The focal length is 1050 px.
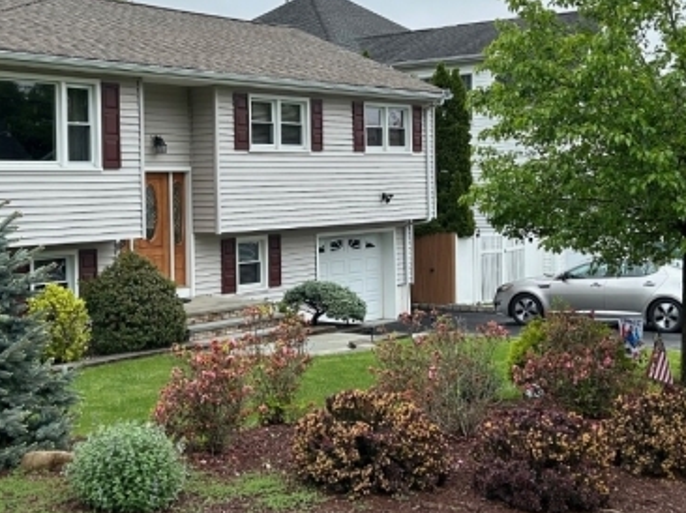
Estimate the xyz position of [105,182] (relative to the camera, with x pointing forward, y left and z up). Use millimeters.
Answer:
(16644, 3791, 1186)

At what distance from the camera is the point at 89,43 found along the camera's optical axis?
55.1ft

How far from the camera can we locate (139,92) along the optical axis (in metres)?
17.2

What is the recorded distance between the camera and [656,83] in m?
8.42

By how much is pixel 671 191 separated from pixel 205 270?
12472 mm

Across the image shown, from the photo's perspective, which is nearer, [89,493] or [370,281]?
[89,493]

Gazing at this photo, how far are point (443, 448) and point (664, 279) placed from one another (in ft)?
44.2

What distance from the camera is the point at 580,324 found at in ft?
30.2

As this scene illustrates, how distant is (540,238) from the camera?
9.67m

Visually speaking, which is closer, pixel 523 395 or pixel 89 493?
pixel 89 493

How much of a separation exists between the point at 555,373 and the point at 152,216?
11541 mm

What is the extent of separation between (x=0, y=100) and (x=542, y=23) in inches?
356

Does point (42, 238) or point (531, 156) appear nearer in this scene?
point (531, 156)

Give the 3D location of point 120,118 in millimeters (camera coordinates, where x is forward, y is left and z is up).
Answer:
(16917, 3617, 2244)

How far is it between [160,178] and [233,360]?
11.5 metres

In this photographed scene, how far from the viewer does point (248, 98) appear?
1939cm

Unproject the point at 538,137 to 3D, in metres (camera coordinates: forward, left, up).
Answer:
(8.93, -1.65, 1.01)

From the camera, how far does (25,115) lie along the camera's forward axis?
1554 centimetres

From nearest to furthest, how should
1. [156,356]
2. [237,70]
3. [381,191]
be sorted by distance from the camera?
[156,356] → [237,70] → [381,191]

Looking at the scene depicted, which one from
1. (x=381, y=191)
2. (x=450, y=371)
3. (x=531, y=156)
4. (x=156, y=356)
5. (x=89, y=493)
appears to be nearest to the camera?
(x=89, y=493)

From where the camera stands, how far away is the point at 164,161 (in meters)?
18.6

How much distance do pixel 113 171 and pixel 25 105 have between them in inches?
74.0

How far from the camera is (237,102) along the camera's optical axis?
19169 millimetres
